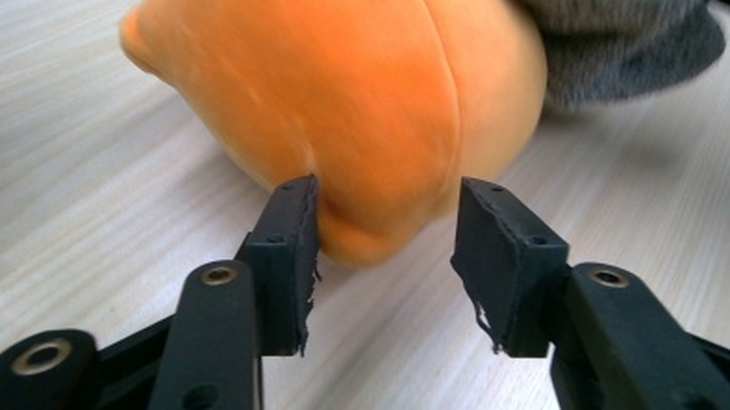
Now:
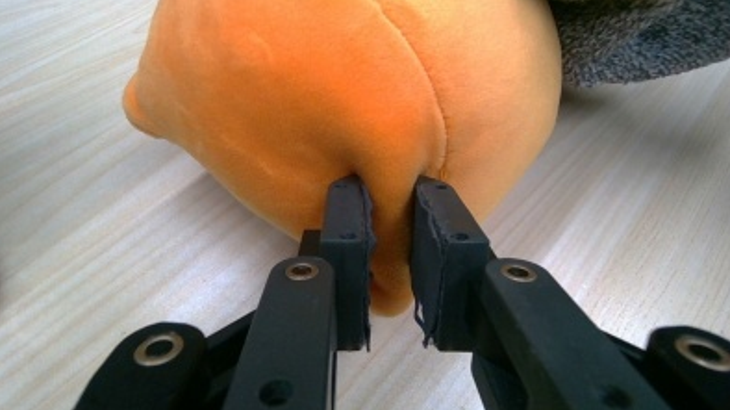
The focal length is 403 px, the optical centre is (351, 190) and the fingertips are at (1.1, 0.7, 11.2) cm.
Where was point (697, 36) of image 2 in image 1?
[668, 65]
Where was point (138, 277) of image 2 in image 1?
[125, 257]
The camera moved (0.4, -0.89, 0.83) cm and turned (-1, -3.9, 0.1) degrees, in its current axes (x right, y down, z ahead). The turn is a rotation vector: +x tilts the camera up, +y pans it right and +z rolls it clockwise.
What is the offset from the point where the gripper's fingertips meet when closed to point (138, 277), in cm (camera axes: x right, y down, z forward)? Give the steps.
Same point in image 1: (125, 257)
Lens distortion: small
With the camera's turn undone = (125, 257) rotated by (1, 3.9, -0.1) degrees = (160, 248)
Shift in y = 248 - 277 = -29 px
Pixels from centre = 248 - 190 = 58 px
Depth = (focal length * move down - pixels from centre * move ahead) / shift = (403 * (-0.89) - 58 * 0.83) / (-29) = (-358.67 - 48.14) / (-29) = -406.81 / (-29) = 14.0 cm
Right of the camera = (x - centre x) * depth / focal length = (138 - 351) * 14.0 / 403 = -7.4 cm
Down from the camera = (y - centre y) * depth / focal length = (277 - 190) * 14.0 / 403 = 3.0 cm
From the fingertips = (right, down, depth) - fingertips = (-7.4, 3.0, 14.0) - (1.1, 0.7, 11.2) = (-8.5, 2.3, 2.8) cm
Between the fingers? no
